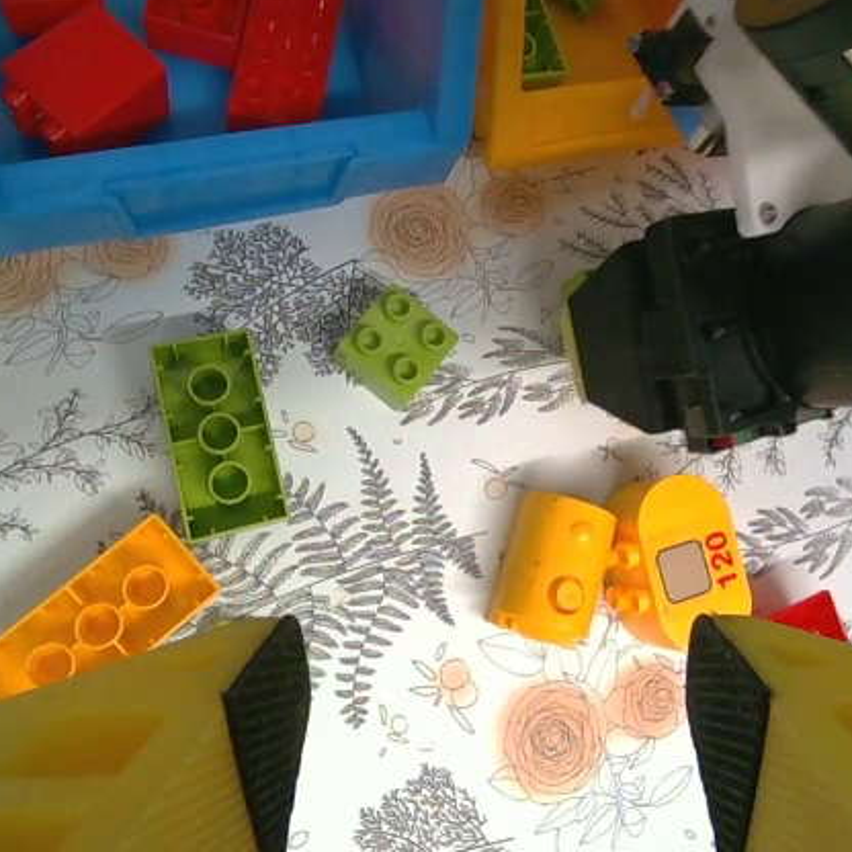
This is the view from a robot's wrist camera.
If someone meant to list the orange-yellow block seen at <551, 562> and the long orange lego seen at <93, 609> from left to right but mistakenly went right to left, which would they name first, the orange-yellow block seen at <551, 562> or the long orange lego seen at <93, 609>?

the orange-yellow block

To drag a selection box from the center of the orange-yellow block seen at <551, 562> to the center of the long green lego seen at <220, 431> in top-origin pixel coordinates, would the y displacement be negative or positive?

negative

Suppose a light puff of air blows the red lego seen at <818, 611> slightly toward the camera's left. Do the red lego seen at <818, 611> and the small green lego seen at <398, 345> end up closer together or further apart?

closer together

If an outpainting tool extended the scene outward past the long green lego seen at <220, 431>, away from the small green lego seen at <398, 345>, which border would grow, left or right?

left

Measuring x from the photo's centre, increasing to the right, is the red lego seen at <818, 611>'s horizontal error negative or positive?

positive

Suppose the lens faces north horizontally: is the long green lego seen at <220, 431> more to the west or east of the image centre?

west

